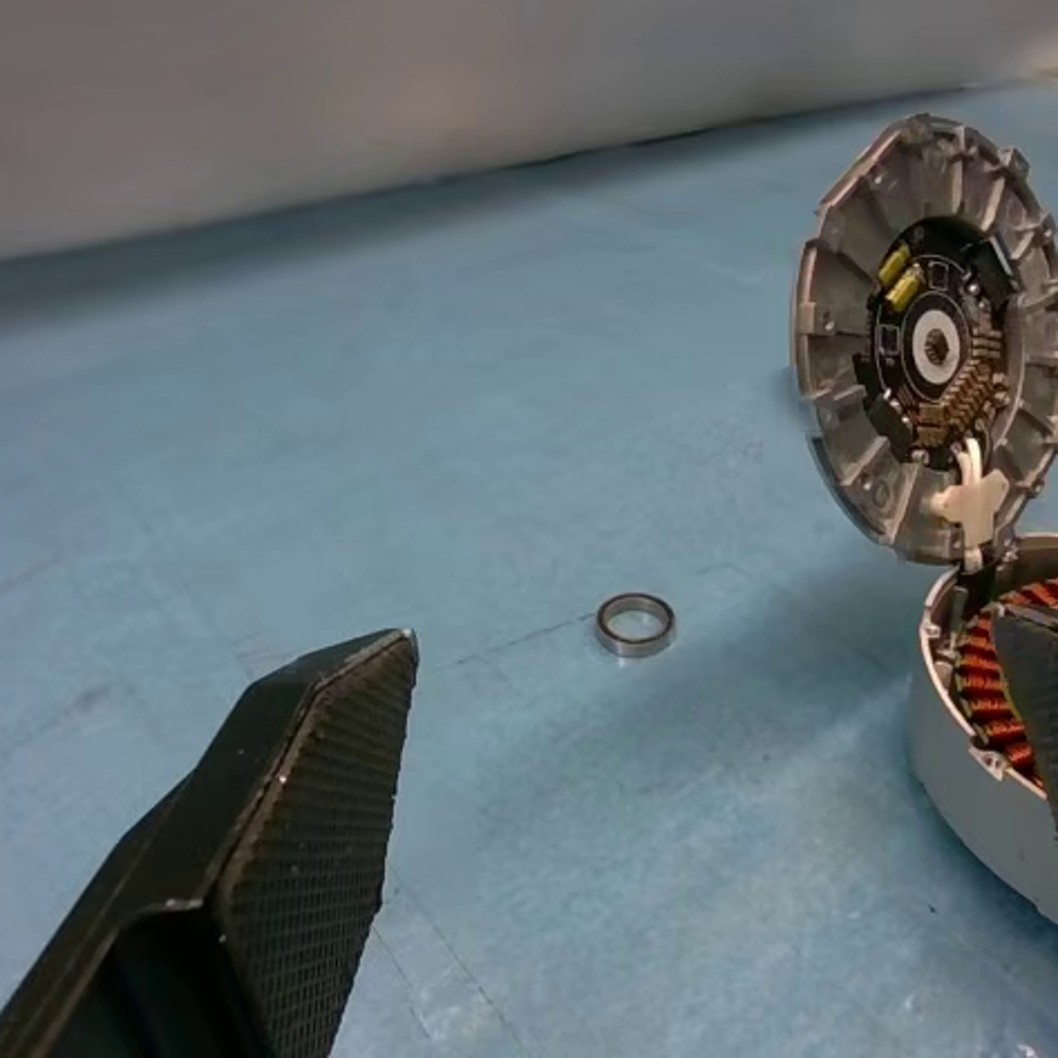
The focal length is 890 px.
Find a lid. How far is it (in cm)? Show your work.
Pixel: (936, 296)
Opposite edges: (934, 117), (934, 560)
Span in pixels = 560 - 117 = 443 px
Real span ≈ 9.1 cm
Distance = focal length · real span / span in pixels = 890 · 9.1 / 443 = 18.3 cm
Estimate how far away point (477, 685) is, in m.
0.21
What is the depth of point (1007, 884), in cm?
16.7
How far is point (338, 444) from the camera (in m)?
0.32
